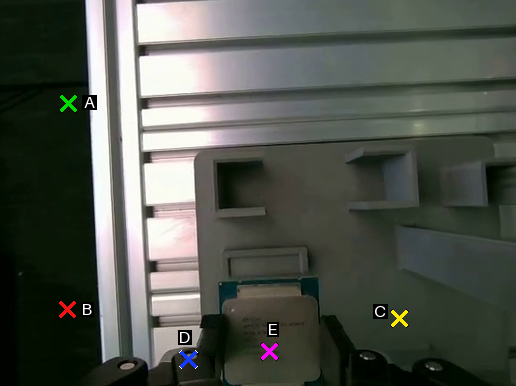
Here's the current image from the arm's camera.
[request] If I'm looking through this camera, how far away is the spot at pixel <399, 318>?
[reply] 25.4 centimetres
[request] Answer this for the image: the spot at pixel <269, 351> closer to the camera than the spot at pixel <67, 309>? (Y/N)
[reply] Y
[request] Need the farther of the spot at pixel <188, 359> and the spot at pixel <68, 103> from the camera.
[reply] the spot at pixel <68, 103>
